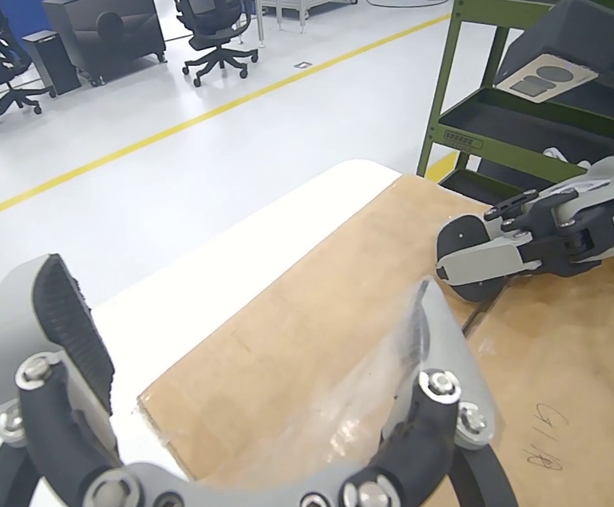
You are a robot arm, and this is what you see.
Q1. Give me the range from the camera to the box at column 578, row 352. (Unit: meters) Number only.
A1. 0.224

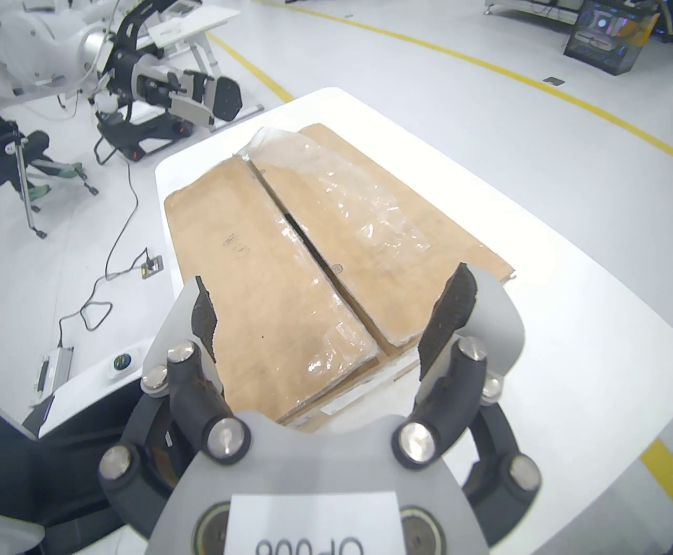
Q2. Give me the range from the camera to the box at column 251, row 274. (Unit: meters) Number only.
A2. 0.236

